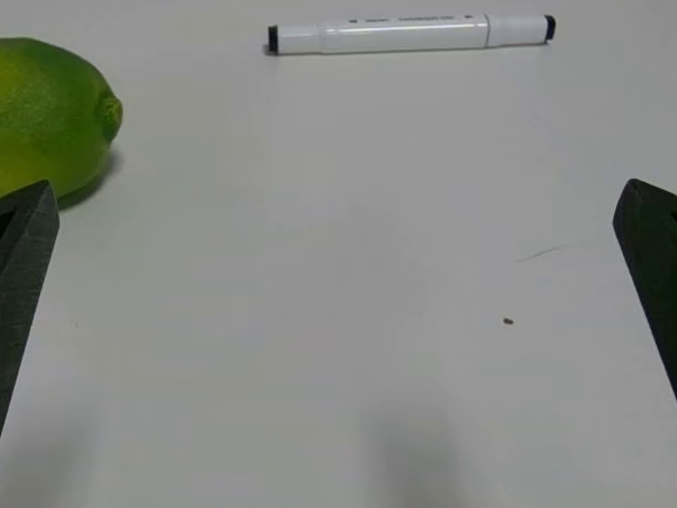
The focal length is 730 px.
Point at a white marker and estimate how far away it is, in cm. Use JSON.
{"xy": [409, 34], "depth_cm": 38.7}
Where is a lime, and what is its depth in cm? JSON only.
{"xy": [9, 118], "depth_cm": 26.8}
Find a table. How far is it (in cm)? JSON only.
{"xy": [265, 299], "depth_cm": 26.0}
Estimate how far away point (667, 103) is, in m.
0.349
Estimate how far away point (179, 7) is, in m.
0.444
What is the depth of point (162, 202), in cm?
30.2
